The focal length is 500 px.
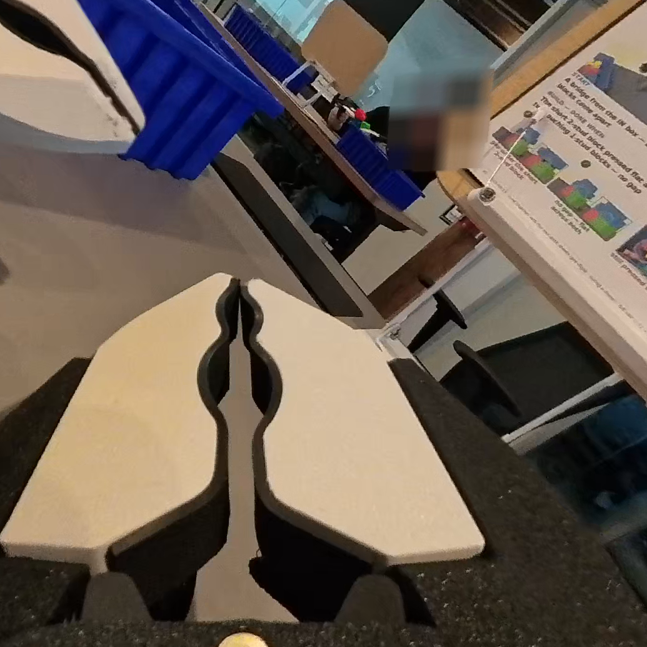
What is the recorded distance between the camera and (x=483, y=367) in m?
1.27

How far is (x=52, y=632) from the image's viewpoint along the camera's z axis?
0.05m

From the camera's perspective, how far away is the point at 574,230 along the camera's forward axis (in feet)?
1.42

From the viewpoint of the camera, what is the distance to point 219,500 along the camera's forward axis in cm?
7.0

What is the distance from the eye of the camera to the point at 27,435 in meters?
0.07

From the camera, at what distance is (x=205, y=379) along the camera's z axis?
0.09 metres

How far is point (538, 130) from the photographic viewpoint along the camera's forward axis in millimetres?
451
